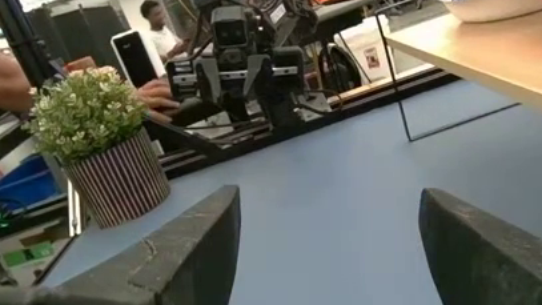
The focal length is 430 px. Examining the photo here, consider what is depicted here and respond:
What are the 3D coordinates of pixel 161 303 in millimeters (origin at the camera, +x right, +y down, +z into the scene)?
(-16, 22, 66)

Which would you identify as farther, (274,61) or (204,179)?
(204,179)

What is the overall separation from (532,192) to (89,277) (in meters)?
0.418

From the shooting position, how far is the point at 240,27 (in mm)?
577

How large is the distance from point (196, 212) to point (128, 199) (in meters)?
0.638

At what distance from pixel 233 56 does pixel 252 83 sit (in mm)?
48

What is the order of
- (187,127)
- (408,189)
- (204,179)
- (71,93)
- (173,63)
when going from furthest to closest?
(187,127)
(204,179)
(71,93)
(173,63)
(408,189)

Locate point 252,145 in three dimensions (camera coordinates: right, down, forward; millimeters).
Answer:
(-32, -13, 784)

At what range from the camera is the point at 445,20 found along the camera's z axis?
0.511 meters

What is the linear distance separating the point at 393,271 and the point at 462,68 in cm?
17.5

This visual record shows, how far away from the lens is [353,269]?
1.252ft

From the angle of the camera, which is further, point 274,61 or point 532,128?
point 274,61

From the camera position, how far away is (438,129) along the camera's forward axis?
0.577 m

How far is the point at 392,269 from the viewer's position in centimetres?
36.4

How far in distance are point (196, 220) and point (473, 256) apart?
0.053m

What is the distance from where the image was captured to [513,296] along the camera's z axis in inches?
2.55

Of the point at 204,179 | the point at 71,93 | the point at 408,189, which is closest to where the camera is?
the point at 408,189

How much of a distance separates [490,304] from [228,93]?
1.823 ft

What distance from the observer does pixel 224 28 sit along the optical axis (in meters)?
0.578

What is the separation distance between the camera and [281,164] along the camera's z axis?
671 mm

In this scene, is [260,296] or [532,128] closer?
[260,296]

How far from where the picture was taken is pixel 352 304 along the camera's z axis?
1.137ft

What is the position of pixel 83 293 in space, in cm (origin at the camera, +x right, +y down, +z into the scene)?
(-2.6, 1.9, 6.1)
